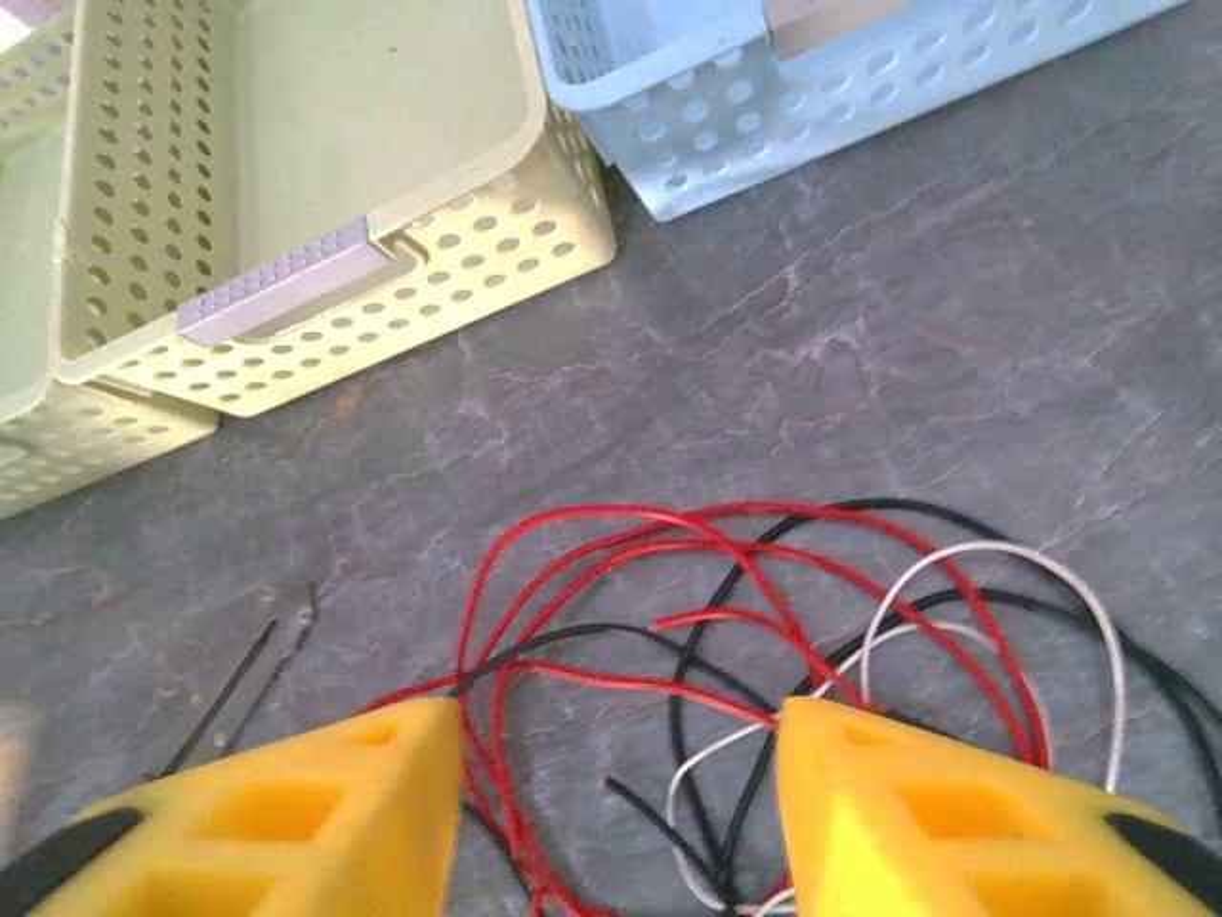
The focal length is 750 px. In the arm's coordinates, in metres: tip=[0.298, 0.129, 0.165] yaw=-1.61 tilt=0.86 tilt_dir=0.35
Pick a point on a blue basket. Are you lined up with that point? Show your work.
Blue basket: at (680, 90)
Going straight down, the gripper lands at: (820, 713)
Gap right in the picture ≈ -0.012 m
Gap up in the picture ≈ 0.171 m
Picture right, in the arm's axes = (cos(yaw), sin(yaw)) = (cos(-1.61), sin(-1.61)) = (-0.039, -0.999)
Picture up, in the arm's axes = (-sin(yaw), cos(yaw)) = (0.999, -0.039)
Move = gap right × picture right + gap up × picture up = -0.012 × (-0.039, -0.999) + 0.171 × (0.999, -0.039) = (0.171, 0.005) m
Target = tip + move = (0.298, 0.129) + (0.171, 0.005) = (0.469, 0.134) m
Distance to move = √(0.171² + 0.005²) = 0.171 m
Lined up (within 0.02 m)? 0.171 ≥ 0.02, so no
